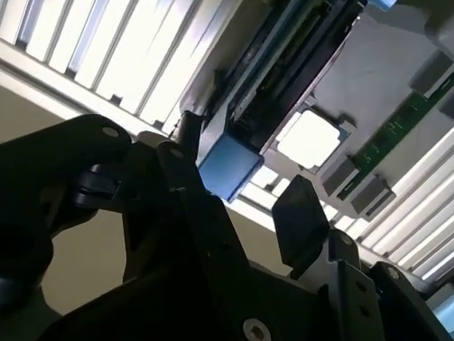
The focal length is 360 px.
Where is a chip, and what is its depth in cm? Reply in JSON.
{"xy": [310, 137], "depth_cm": 29.3}
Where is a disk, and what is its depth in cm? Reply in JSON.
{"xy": [282, 61], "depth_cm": 13.5}
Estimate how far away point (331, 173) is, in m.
0.318
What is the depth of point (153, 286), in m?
0.075
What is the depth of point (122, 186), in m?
0.102
